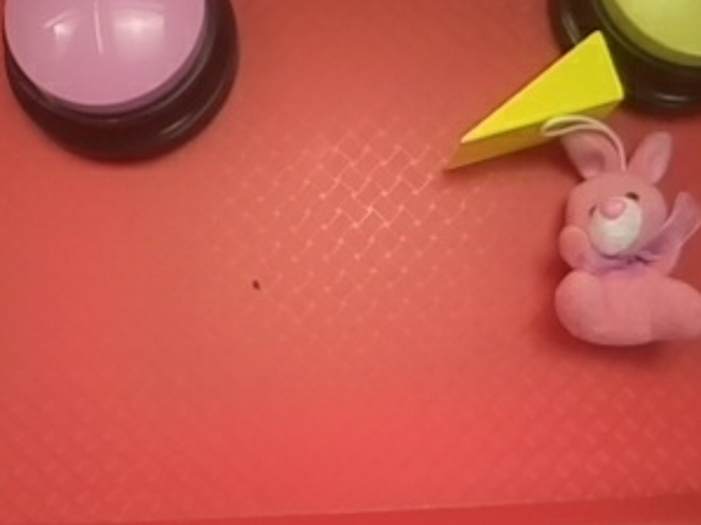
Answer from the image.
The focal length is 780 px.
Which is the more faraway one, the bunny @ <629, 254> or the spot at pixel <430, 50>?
The spot at pixel <430, 50> is more distant.
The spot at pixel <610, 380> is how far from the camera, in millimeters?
Approximately 299 mm.
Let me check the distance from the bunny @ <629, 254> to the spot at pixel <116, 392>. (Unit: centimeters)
Roughly 19.4 cm.
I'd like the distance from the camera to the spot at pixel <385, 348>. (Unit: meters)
Depth: 0.296 m.
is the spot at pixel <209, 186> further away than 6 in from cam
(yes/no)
Yes
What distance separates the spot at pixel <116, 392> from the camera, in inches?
It's about 11.3 in away.
